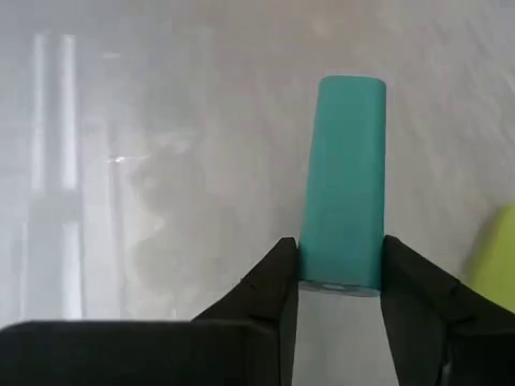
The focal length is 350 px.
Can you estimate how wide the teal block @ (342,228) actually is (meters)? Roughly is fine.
Roughly 0.02 m.
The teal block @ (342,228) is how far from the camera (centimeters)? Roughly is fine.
Roughly 9 cm.
